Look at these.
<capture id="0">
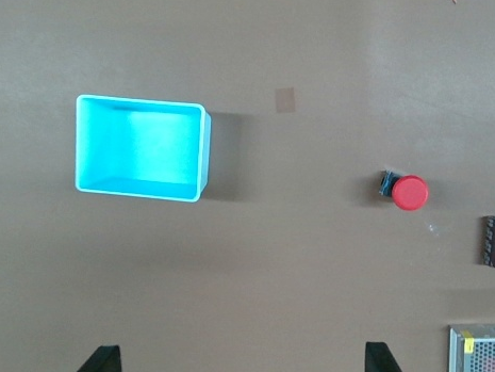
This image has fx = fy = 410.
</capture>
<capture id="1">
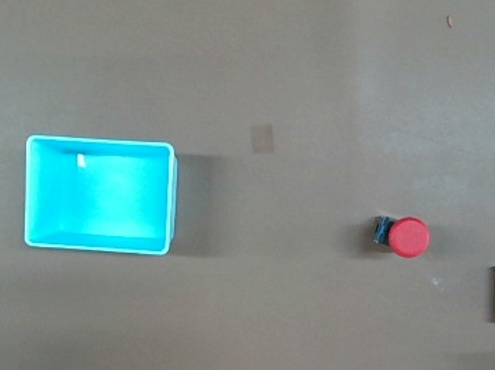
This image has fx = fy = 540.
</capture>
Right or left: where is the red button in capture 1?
right
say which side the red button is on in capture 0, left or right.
right
